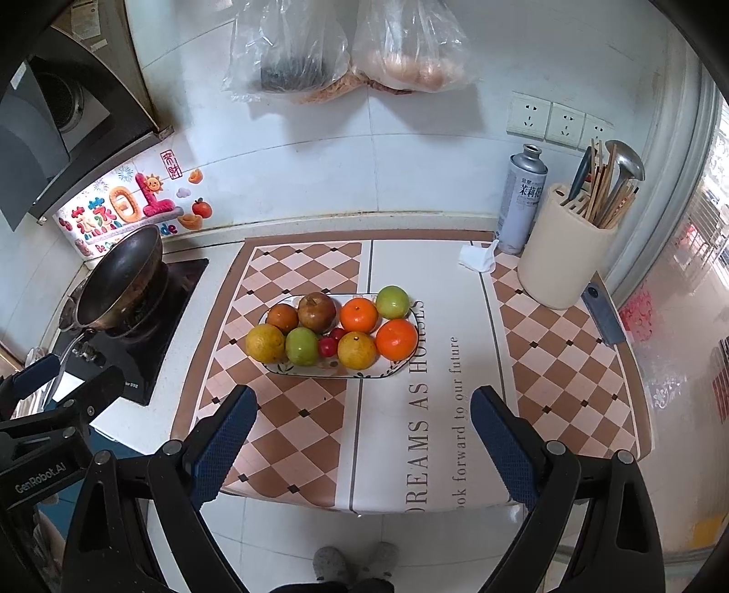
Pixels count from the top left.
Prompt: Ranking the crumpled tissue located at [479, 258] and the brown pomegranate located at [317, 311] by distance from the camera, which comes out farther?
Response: the crumpled tissue

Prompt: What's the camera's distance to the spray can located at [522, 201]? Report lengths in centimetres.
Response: 45 cm

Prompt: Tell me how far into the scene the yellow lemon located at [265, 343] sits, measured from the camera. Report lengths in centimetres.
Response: 40 cm

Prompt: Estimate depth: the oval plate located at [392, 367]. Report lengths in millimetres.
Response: 417 mm

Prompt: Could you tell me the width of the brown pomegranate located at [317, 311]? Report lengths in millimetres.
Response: 64 mm

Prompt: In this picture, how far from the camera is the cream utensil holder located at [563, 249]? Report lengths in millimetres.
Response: 374 mm

